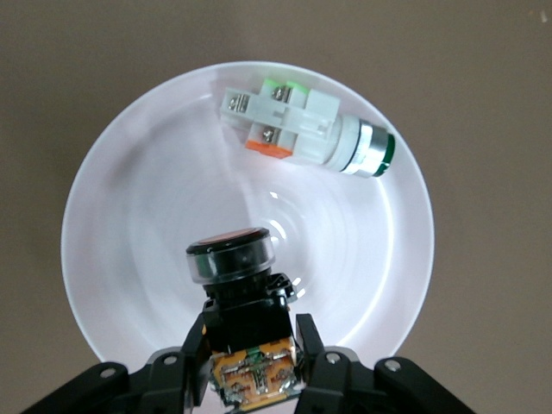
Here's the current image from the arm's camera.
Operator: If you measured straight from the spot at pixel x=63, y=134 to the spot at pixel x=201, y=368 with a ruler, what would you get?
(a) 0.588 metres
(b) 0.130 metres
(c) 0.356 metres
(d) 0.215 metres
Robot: b
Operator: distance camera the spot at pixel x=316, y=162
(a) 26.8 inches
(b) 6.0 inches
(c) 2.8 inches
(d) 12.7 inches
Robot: b
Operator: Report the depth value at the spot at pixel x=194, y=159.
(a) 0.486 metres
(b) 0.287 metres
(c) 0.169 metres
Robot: c
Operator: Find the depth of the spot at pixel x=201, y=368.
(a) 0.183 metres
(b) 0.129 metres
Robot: b
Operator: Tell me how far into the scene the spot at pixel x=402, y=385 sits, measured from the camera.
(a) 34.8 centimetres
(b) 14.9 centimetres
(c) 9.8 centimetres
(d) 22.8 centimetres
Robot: c
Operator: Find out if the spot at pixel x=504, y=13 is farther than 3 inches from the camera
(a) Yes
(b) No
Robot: a
